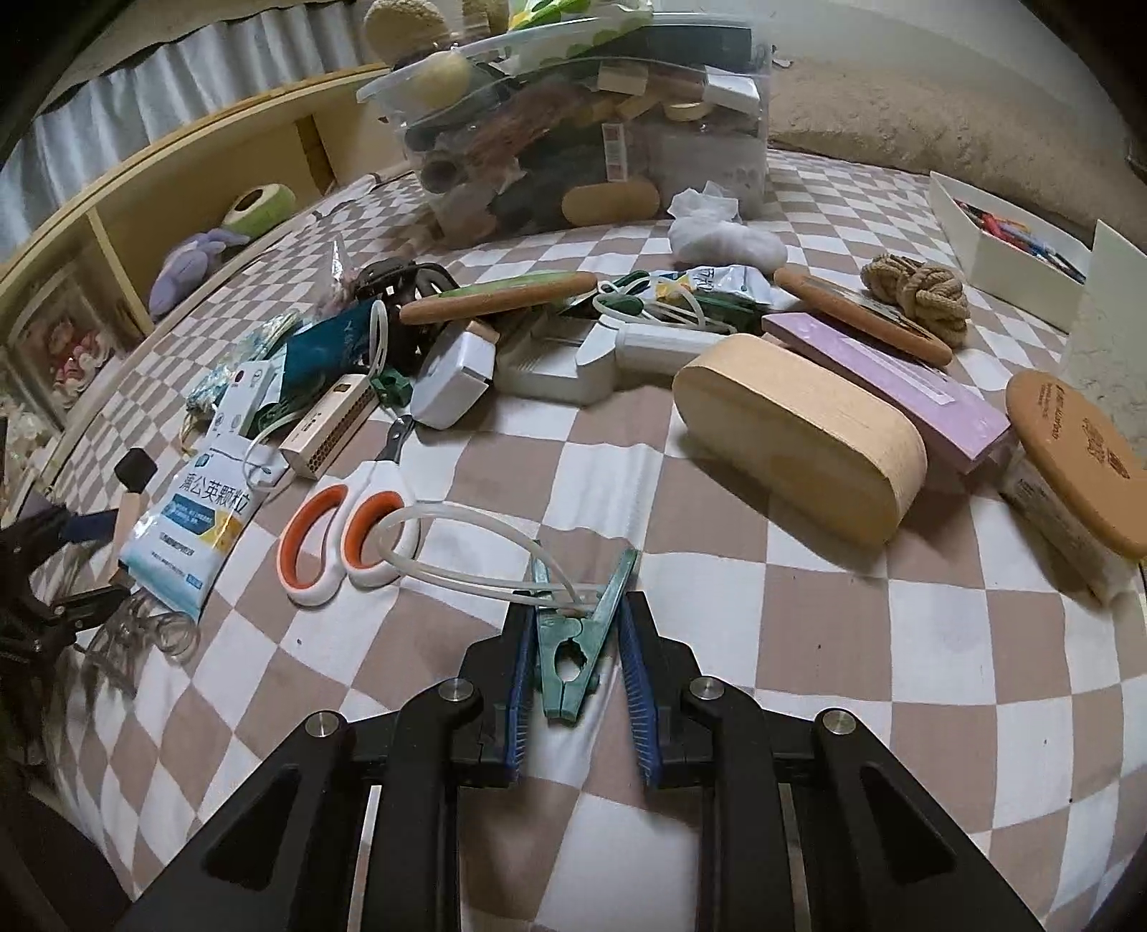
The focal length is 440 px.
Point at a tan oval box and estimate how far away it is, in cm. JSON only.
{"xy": [810, 435], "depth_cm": 10.9}
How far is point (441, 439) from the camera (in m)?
0.18
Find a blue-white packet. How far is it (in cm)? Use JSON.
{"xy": [205, 509], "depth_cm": 16.2}
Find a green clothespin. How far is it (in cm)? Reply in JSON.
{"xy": [563, 639], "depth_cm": 10.8}
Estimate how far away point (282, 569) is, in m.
0.14
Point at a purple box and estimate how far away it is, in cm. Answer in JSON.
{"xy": [953, 406], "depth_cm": 10.8}
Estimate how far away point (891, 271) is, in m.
0.19
